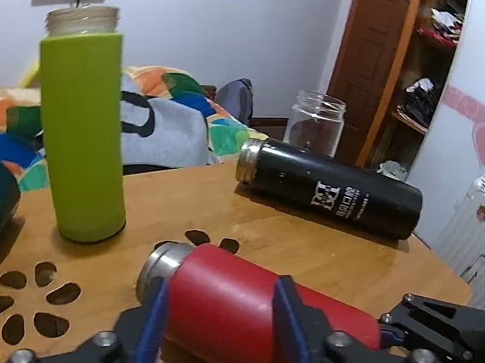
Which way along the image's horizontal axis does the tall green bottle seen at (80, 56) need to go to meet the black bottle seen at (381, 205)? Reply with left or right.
right
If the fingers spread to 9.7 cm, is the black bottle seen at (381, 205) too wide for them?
no
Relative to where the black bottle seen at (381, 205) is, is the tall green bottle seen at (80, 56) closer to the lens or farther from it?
closer
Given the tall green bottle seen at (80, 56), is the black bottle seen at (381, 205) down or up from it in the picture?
down
